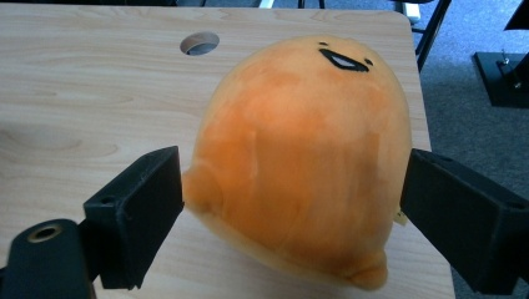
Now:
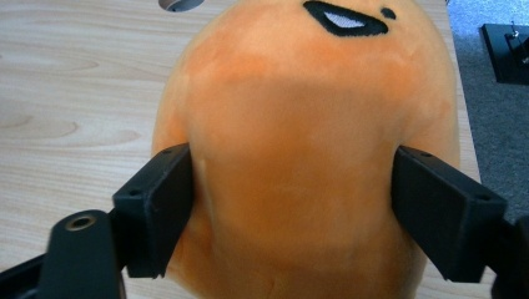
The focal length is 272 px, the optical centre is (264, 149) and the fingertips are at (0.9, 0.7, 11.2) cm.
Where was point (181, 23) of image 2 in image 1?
[198, 64]
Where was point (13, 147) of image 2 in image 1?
[68, 164]
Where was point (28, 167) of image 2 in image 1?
[80, 180]
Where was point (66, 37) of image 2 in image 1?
[107, 78]
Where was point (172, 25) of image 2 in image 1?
[191, 66]
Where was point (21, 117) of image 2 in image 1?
[73, 141]
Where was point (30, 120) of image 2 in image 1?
[80, 143]
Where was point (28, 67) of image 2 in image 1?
[77, 102]
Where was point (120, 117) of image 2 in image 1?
[151, 140]
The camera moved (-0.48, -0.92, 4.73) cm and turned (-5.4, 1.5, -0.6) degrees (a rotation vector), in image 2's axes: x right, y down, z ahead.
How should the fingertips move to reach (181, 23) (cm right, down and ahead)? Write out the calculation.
In image 1: (198, 64)
Lens distortion: small, but there's too little parallax to triangulate reliably
Estimated depth ≈ 25.4 cm
Right of the camera = (x - centre x) * depth / focal length = (181 - 264) * 25.4 / 272 = -7.8 cm
Down from the camera = (y - centre y) * depth / focal length = (23 - 149) * 25.4 / 272 = -11.8 cm
From the fingertips = (right, down, depth) - fingertips = (-7.8, -11.8, 25.4) - (0.9, 0.7, 11.2) = (-8.7, -12.5, 14.2) cm
Would the fingertips close on that exact spot? no
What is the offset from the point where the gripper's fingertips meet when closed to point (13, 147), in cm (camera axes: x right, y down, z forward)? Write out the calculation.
In image 1: (68, 164)
Lens distortion: small
Corrected for the turn = (68, 164) rotated by (5.4, -1.5, 0.6) degrees = (57, 136)
Shift in x = 57 - 13 = 44 px
Pixels from centre = 57 - 264 = -207 px
Depth = (focal length * move right - pixels from centre * move ahead) / shift = (272 * (-0.48) - (-207) * 4.73) / 44 = (-130.56 - (-979.11)) / 44 = 848.55 / 44 = 19.3 cm
Right of the camera ≈ -18.0 cm
Down from the camera ≈ -0.1 cm
From the fingertips = (right, down, depth) - fingertips = (-18.0, -0.1, 19.3) - (0.9, 0.7, 11.2) = (-18.9, -0.8, 8.1) cm
Would the fingertips close on that exact spot? no
